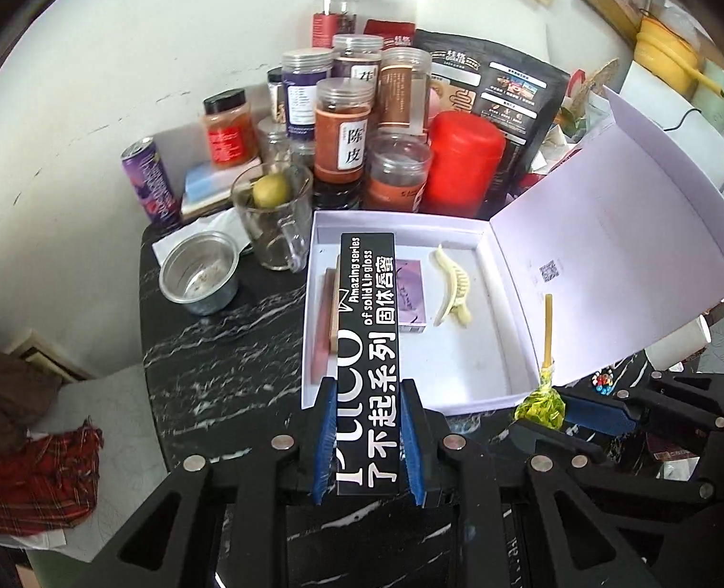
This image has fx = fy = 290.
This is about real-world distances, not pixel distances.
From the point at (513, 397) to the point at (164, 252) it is 455 mm.
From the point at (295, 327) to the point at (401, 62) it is 326 mm.
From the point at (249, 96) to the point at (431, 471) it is 471 mm.
